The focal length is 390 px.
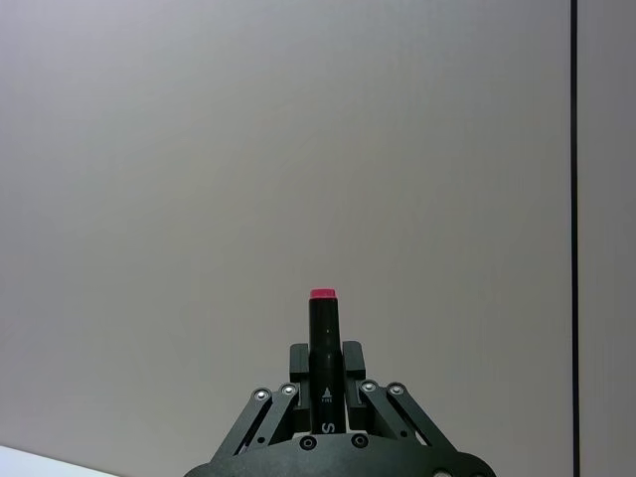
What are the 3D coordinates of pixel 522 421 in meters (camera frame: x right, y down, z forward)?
(0.166, 0.147, 0.311)

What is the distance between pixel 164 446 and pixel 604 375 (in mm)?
429

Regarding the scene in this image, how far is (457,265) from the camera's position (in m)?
0.325

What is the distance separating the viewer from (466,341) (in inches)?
12.78

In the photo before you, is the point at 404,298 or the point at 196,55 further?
the point at 196,55

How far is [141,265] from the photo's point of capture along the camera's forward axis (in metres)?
0.432

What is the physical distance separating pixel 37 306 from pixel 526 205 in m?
0.555

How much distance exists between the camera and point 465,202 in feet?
1.054

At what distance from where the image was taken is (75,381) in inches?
18.44

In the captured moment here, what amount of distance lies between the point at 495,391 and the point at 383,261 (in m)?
0.139

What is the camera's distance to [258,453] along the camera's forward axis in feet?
0.337

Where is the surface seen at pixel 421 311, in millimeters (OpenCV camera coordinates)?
(91, 62, 337)

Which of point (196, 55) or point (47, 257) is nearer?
point (196, 55)

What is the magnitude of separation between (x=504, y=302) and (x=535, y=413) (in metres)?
0.091

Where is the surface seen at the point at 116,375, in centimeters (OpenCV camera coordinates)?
(-22.9, 15.7, 44.8)

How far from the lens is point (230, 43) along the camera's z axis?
1.270ft

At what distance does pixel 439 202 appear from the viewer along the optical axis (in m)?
0.328

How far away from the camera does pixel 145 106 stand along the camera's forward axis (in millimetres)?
422

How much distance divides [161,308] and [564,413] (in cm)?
38.7

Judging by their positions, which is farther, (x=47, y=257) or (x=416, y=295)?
(x=47, y=257)

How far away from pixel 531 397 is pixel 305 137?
0.957 feet

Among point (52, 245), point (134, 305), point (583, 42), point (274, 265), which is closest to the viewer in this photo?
point (583, 42)

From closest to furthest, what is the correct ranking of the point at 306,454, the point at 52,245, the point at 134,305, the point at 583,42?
the point at 306,454 → the point at 583,42 → the point at 134,305 → the point at 52,245
